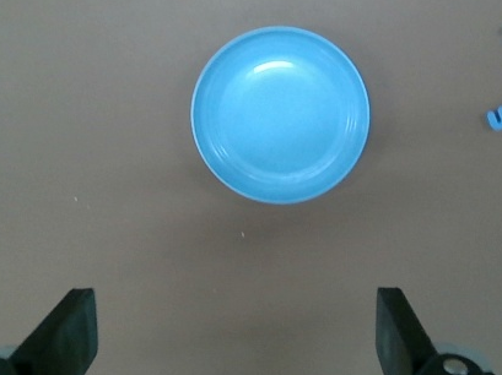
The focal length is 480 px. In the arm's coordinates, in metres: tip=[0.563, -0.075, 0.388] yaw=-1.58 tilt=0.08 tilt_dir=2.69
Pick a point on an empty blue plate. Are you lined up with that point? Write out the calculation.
Empty blue plate: at (279, 114)
Where the gripper would land: (270, 118)
Error right in the image ≈ 0.010 m
Error up in the image ≈ 0.005 m
Image right, in the arm's axes = (cos(yaw), sin(yaw)) = (cos(-1.58), sin(-1.58)) = (-0.009, -1.000)
Image up, in the arm's axes = (-sin(yaw), cos(yaw)) = (1.000, -0.009)
Move = error right × image right + error up × image up = 0.010 × (-0.009, -1.000) + 0.005 × (1.000, -0.009) = (0.005, -0.010) m
Goal = tip + move = (0.563, -0.075) + (0.005, -0.010) = (0.568, -0.085) m
Distance to move = √(0.005² + (-0.010)²) = 0.011 m
Lined up (within 0.02 m)? 0.011 < 0.02, so yes
